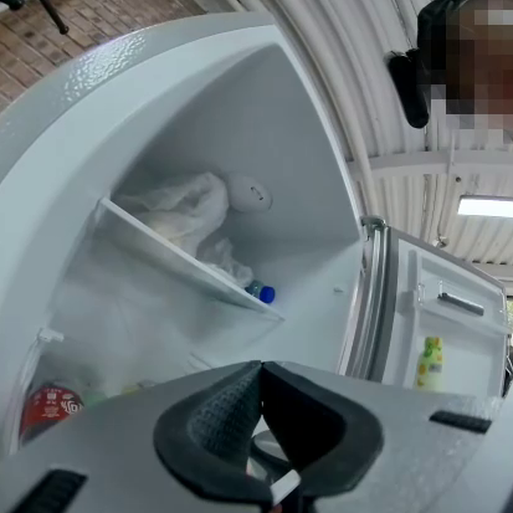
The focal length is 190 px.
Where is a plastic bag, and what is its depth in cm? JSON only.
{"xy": [217, 256], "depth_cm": 39.1}
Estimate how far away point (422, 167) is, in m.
1.23
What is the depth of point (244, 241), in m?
0.62
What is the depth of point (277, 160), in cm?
30.4
